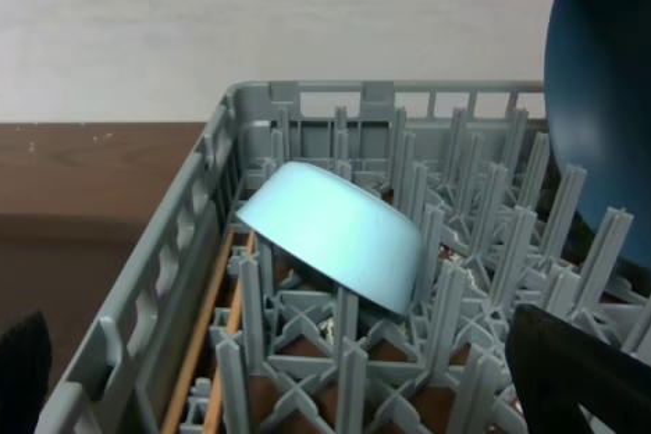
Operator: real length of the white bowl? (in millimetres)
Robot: 98 mm
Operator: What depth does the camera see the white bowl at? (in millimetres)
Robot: 236 mm
